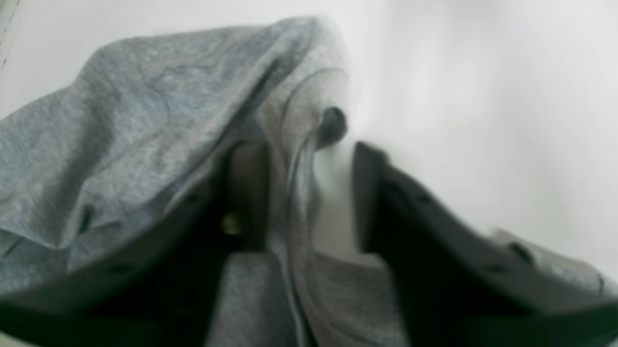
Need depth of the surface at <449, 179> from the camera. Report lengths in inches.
5.0 in.
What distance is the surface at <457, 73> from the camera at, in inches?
5.2 in.
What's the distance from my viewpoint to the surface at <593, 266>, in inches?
4.1 in.
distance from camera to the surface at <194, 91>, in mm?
138 mm.
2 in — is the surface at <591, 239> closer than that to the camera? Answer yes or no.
No.
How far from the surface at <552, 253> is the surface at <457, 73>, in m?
0.091 m.
